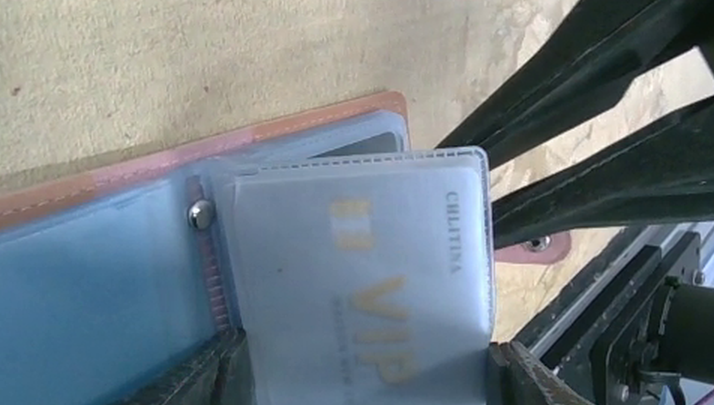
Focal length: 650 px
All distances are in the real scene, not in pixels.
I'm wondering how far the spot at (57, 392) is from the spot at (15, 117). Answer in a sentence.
It's about 2.0 inches.
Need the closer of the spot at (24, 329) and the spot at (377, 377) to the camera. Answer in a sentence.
I'd say the spot at (24, 329).
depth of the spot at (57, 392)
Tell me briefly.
Roughly 4.8 inches.
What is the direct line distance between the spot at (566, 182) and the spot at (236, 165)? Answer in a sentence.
It comes to 2.8 inches.
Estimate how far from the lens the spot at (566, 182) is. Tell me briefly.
Estimated at 5.1 inches.
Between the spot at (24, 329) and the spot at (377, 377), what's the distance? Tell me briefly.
Around 2.8 inches.
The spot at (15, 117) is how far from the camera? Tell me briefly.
4.7 inches.
